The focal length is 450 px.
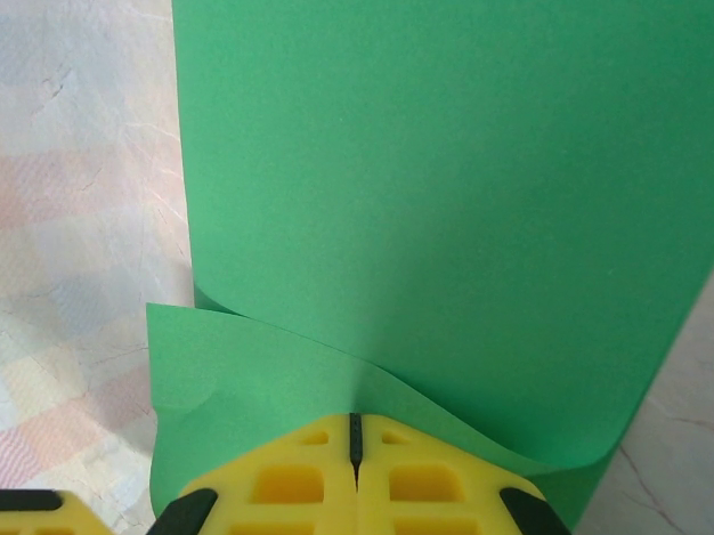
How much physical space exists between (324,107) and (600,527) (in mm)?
80

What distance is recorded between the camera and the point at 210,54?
8.7cm

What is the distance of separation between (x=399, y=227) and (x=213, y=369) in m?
0.067

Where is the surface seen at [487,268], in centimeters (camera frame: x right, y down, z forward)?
(1.9, 0.0, 6.7)

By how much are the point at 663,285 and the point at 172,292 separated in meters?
0.111

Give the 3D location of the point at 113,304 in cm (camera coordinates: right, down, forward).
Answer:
(-8.1, 1.2, 14.7)

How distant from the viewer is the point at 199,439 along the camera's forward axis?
12.8 centimetres

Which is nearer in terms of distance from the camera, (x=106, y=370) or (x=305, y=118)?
(x=305, y=118)

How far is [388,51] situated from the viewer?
0.066 m

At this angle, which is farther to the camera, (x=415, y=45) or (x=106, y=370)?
(x=106, y=370)

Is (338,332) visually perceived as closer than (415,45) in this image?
No

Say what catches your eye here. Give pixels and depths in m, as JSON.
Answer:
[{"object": "sheet", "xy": [447, 167], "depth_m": 0.066}]

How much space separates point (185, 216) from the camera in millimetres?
108

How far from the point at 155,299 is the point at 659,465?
0.401 feet

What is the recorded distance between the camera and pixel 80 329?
6.77 inches

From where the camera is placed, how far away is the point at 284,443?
3.02 inches

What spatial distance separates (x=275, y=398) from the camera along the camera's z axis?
10.4 cm

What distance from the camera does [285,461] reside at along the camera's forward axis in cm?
7.1
